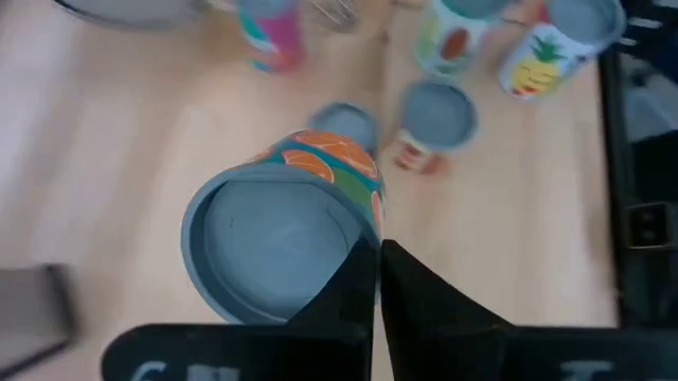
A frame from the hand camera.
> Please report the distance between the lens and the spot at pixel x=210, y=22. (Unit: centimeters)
40.1 centimeters
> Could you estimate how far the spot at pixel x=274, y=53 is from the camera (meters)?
0.355 meters
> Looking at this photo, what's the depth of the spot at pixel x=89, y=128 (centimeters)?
35.3 centimeters
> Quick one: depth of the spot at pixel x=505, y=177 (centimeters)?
32.0 centimeters
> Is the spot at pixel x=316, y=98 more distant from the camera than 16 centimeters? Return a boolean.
true
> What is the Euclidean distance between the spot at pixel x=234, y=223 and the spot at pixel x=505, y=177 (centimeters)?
27.3 centimeters
